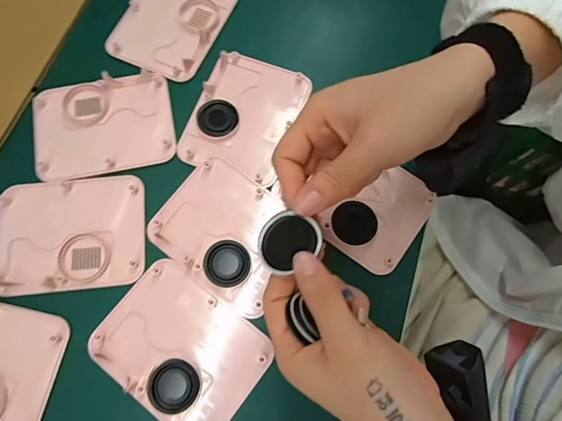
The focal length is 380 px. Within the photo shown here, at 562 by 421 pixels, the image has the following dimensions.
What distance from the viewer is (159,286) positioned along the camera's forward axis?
0.313 meters

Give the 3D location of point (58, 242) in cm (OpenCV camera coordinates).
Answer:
(-19.1, 2.8, 31.7)

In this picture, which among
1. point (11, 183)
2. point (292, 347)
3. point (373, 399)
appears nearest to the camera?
point (373, 399)

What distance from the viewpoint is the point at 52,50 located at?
377mm

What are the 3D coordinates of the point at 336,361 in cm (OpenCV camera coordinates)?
(2.9, 7.9, 20.0)

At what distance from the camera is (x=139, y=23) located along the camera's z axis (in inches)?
15.32

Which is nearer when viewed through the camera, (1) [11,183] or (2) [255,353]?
(2) [255,353]

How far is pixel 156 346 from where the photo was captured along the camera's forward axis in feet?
0.981

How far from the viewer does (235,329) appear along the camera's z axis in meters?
0.305

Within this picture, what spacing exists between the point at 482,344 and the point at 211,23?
428 millimetres

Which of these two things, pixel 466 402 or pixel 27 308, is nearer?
pixel 466 402

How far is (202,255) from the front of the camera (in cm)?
31.7

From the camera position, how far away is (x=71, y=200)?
0.328 metres

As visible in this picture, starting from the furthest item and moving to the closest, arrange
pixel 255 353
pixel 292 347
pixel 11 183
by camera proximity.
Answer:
pixel 11 183 > pixel 255 353 > pixel 292 347

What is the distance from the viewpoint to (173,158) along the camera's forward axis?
0.346m

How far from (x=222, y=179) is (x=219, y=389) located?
172 mm

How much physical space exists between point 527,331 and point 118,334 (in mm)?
359

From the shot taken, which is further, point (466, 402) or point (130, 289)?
point (130, 289)

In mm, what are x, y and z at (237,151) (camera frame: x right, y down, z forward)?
(-41, -54, 349)

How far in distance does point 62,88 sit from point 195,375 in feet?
0.964

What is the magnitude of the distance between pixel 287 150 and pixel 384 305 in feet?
0.571

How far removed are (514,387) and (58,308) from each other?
0.389 meters

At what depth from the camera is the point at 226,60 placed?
0.374 m
